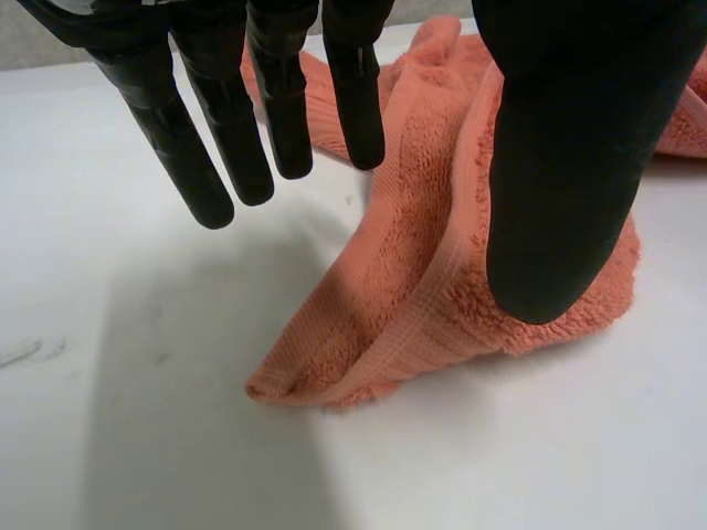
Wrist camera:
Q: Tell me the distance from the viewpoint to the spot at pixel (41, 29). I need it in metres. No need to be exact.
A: around 0.55 m
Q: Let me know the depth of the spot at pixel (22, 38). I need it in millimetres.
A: around 544 mm
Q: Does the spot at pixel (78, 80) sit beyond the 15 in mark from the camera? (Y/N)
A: Y
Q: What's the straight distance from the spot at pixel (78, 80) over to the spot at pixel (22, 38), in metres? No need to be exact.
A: around 0.14 m
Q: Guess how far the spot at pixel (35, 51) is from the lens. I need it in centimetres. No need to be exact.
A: around 56 cm
